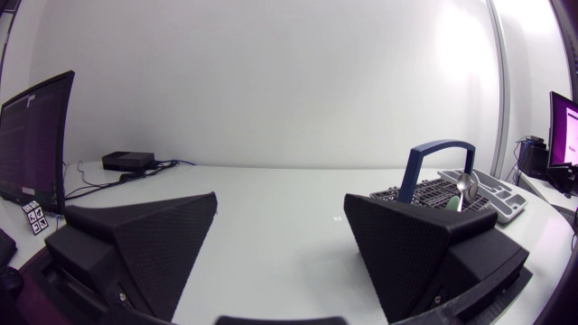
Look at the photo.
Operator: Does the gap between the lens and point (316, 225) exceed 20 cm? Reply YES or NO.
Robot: YES
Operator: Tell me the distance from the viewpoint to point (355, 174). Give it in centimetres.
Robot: roughly 74 cm
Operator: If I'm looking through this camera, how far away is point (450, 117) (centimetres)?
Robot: roughly 78 cm
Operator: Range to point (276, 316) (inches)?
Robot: roughly 8 in
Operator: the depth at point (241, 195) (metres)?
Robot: roughly 0.55 m
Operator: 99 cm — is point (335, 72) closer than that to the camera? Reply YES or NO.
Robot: YES
